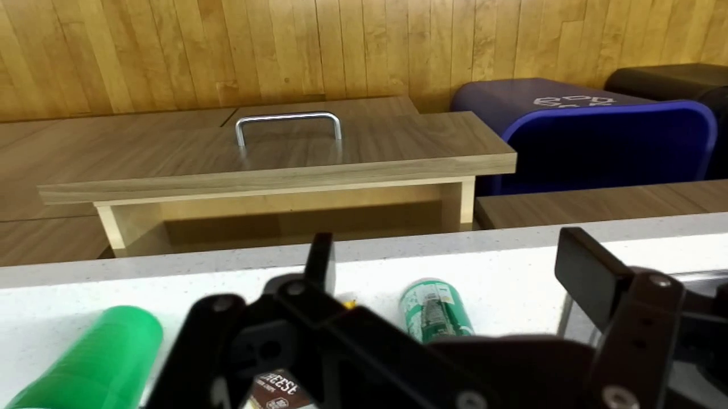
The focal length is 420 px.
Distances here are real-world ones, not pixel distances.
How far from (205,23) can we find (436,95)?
61.3 centimetres

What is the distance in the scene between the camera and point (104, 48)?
1047 mm

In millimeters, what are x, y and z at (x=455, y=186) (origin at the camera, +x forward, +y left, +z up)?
(423, -90, 19)

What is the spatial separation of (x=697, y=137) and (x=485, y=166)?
552 mm

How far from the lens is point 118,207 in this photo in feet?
1.413

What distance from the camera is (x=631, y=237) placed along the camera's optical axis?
381 millimetres

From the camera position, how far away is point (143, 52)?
41.43 inches

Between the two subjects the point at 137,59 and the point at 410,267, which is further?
the point at 137,59

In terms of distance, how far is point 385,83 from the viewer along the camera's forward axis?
110.3 centimetres

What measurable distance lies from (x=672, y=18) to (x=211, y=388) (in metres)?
1.391

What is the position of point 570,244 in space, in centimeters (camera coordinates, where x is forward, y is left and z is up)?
(15.1, -7.3, -1.5)

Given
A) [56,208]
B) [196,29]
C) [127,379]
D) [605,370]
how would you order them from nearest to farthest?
[605,370] → [127,379] → [56,208] → [196,29]

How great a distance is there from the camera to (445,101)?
3.717 feet

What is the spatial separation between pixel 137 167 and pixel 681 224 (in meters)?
0.537

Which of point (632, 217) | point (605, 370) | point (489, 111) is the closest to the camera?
point (605, 370)

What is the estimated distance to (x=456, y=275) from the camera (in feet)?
1.227

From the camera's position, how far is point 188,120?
0.956 meters

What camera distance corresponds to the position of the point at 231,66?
1070mm

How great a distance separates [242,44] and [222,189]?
2.541 feet

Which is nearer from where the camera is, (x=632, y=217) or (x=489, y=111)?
(x=632, y=217)

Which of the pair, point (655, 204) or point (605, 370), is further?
point (655, 204)

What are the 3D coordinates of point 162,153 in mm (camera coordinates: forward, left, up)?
(457, 223, 56)

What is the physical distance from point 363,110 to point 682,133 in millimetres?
603
